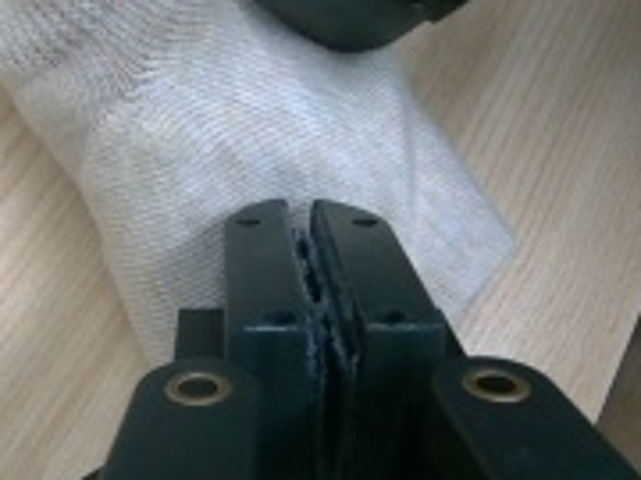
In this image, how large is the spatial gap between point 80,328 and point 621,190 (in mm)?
111

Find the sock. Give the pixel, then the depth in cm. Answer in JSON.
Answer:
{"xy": [236, 122], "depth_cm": 9.3}

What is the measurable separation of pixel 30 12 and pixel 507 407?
0.065 metres

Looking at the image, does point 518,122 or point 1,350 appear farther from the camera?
point 518,122

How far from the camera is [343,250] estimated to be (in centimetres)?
8.7

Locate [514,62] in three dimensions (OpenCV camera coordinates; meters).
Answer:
(0.038, -0.035, 0.160)

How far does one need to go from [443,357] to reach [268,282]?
1.9cm

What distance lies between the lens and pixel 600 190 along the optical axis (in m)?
0.162

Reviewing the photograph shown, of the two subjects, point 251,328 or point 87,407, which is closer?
point 251,328

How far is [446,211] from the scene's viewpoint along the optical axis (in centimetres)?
11.2

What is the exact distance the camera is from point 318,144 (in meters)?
0.100

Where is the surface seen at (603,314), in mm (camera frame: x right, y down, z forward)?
(55, 15, 156)

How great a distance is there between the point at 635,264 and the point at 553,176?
0.025m

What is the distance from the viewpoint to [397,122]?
11.0cm

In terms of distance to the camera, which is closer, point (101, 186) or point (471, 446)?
point (471, 446)

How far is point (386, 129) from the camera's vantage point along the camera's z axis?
0.109 meters

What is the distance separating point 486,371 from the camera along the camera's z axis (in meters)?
0.072

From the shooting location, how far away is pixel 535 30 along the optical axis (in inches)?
6.44
